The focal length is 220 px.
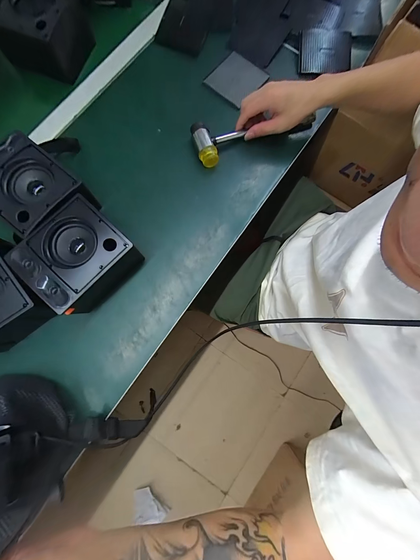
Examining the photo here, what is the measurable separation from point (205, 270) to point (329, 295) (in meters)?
0.206

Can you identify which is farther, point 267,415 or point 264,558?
point 267,415

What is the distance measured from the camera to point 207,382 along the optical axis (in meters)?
1.090

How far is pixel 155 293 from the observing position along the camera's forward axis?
15.47 inches

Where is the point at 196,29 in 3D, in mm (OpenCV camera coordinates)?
(-34, -633, 558)

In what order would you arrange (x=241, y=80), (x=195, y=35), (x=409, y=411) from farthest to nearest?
(x=195, y=35) > (x=241, y=80) > (x=409, y=411)

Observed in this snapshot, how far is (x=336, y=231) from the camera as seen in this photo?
1.493ft

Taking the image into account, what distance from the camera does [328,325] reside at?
0.358 metres

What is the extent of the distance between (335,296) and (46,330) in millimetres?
461

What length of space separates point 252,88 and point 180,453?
1.359 metres

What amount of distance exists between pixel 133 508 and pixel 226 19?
172.7 centimetres

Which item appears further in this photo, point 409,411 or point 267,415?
point 267,415

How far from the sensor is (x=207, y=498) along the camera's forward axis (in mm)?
1026

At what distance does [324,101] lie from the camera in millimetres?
379

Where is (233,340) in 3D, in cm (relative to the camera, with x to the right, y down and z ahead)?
(11.8, 30.5, 111.1)

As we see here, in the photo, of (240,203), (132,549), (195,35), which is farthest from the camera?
(195,35)

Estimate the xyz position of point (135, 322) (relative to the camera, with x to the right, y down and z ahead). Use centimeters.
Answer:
(-12.9, 7.3, 37.9)

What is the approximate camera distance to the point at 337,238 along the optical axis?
0.440 m

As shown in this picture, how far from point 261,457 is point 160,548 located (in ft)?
3.198

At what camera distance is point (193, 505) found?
100.0cm

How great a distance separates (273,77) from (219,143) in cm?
25.6

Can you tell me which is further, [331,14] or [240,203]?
[331,14]

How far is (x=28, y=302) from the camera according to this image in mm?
304
